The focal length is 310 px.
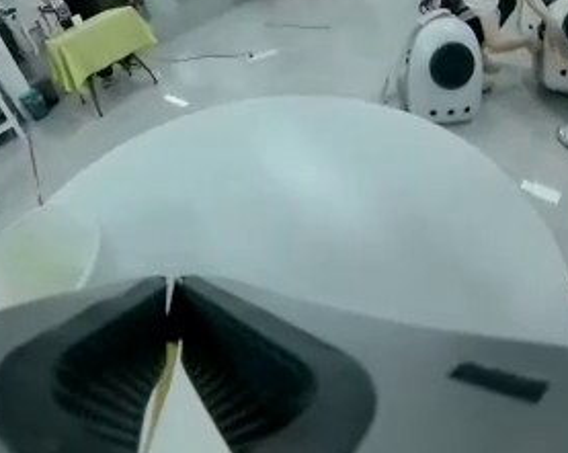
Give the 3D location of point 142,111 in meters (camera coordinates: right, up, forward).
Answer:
(-0.895, 0.723, 1.753)

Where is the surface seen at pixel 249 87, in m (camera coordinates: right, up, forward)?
(-0.173, 0.812, 1.709)

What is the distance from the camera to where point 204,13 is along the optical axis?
297.5cm

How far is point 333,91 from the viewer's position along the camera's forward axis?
1545 millimetres

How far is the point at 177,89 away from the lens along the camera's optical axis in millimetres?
1869

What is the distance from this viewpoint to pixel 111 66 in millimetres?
2333

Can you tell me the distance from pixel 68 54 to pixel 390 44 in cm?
207.6

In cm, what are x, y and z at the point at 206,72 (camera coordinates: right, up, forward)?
(-51.0, 108.0, 196.0)

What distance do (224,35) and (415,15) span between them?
161.9 cm

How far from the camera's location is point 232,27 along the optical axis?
2.553 metres

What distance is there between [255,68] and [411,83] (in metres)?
1.090

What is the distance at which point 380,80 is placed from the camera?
1531 millimetres

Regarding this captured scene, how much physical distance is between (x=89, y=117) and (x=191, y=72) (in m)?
0.865

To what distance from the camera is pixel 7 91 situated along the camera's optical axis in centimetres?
181.7

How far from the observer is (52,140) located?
1727 mm

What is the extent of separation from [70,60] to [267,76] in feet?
4.233

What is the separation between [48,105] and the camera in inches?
83.90

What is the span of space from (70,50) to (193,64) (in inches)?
39.30
